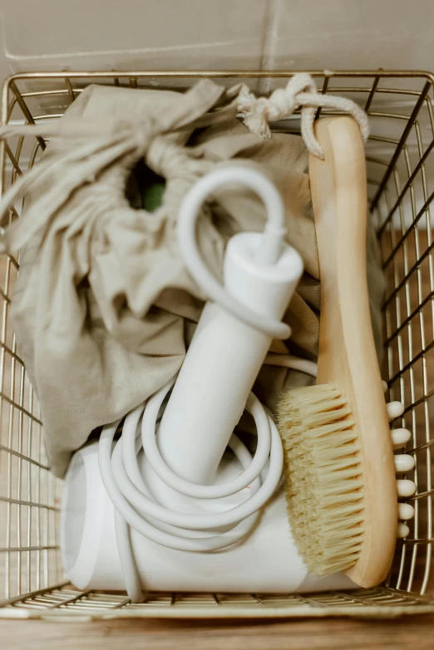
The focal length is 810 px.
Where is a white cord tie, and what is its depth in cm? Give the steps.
Location: (289, 105)
Endpoints: (238, 106), (366, 114)
Span in pixels = sqrt((366 - 238)^2 + (114 - 106)^2) = 128 px
Actual span ≈ 6.5 cm
Distance from the camera = focal length * actual span / span in pixels = 810 * 6.5 / 128 = 41.1 cm
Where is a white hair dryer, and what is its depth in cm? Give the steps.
Location: (187, 456)
Endpoints: (160, 588), (267, 180)
Span in pixels = sqrt((267 - 160)^2 + (588 - 180)^2) = 422 px
Actual span ≈ 21.4 cm
Distance from the camera = focal length * actual span / span in pixels = 810 * 21.4 / 422 = 41.1 cm
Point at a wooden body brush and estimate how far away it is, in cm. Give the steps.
Location: (344, 389)
Endpoints: (337, 117), (361, 585)
Span in pixels = sqrt((361 - 337)^2 + (585 - 117)^2) = 469 px
Actual span ≈ 23.5 cm
Distance from the camera = focal length * actual span / span in pixels = 810 * 23.5 / 469 = 40.6 cm
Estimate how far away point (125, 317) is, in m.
0.386
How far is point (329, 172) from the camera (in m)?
0.413
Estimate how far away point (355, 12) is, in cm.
42.5
